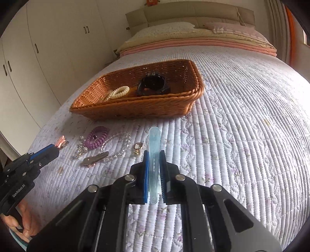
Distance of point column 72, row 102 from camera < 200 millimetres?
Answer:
No
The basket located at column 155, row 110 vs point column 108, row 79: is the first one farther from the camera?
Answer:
No
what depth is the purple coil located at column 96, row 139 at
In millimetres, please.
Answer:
215 millimetres
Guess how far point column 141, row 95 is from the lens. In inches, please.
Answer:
9.0 inches
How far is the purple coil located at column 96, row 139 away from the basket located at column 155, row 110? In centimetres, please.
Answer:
12.6 centimetres
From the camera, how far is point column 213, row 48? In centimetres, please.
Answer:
70.8 centimetres
